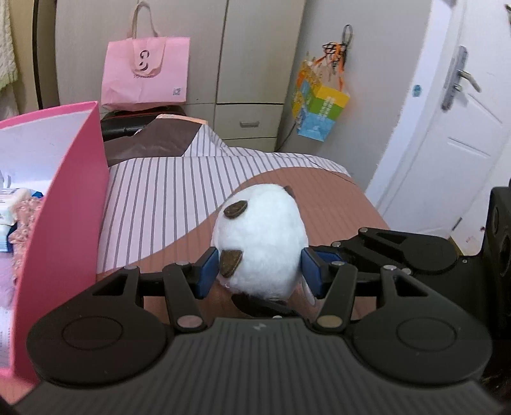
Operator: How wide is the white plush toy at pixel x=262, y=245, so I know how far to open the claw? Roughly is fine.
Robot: About 6 cm across.
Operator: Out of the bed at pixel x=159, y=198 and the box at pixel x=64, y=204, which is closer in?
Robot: The closer one is the box.
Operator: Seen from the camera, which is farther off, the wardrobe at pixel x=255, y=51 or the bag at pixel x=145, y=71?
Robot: The wardrobe.
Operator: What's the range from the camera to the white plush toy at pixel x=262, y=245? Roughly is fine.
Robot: Looks like 14 cm.
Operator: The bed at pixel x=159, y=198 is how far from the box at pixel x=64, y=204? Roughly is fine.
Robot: Around 15 cm.
